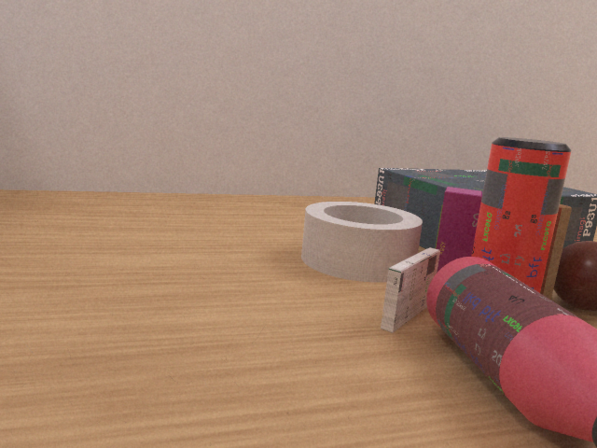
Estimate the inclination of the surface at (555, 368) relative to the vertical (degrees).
roughly 31°
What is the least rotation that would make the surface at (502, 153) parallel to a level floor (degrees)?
roughly 90°
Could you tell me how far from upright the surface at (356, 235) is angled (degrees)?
roughly 0°
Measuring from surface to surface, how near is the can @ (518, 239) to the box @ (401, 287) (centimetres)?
roughly 2.7 cm
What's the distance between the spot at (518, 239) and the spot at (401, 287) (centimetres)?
roughly 9.6 cm
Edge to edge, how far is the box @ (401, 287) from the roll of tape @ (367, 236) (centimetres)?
roughly 4.3 cm
